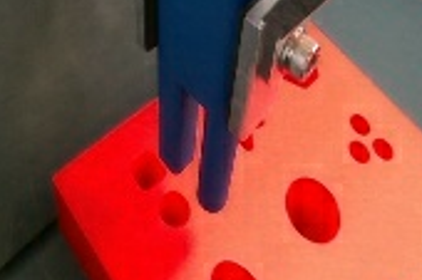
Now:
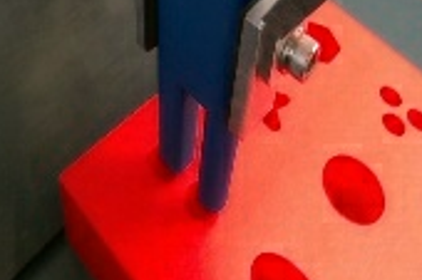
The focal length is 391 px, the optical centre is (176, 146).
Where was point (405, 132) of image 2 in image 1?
[369, 160]
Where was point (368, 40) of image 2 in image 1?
[346, 68]
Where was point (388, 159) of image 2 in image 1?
[349, 185]
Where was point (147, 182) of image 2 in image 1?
[128, 188]
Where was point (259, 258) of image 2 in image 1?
[220, 265]
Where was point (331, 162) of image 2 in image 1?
[295, 183]
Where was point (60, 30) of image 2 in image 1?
[60, 45]
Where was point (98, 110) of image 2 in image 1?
[91, 116]
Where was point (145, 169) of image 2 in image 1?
[127, 177]
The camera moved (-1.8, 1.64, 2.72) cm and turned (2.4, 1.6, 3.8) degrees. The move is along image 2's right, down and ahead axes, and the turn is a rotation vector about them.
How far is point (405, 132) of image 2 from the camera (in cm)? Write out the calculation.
In image 1: (369, 160)
Lens distortion: small
With the camera's turn undone = (369, 160) rotated by (-2.4, -1.6, -3.8) degrees = (357, 164)
Parallax in x = 357 - 405 = -48 px
Pixels from centre = 357 - 176 = 181 px
Depth = (focal length · move right - pixels from centre · move ahead) / parallax = (391 · (-1.8) - 181 · 2.72) / (-48) = (-703.8 - 492.32) / (-48) = -1196.12 / (-48) = 24.9 cm
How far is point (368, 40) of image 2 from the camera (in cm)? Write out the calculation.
In image 1: (346, 68)
Lens distortion: small, but non-square pixels can throw off triangulation
Estimated depth ≈ 28.4 cm
